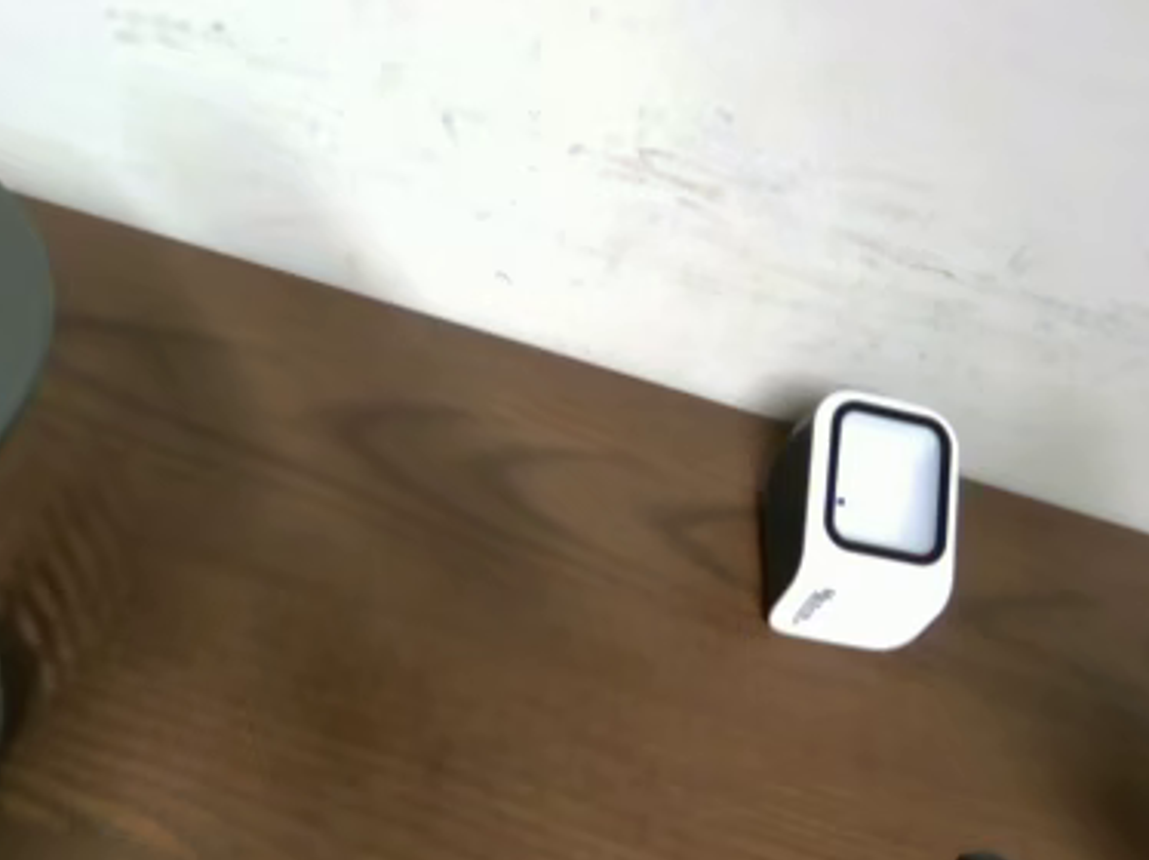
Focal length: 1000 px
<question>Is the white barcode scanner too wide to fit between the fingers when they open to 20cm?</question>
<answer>No</answer>
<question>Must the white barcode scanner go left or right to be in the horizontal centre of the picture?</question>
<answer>left</answer>
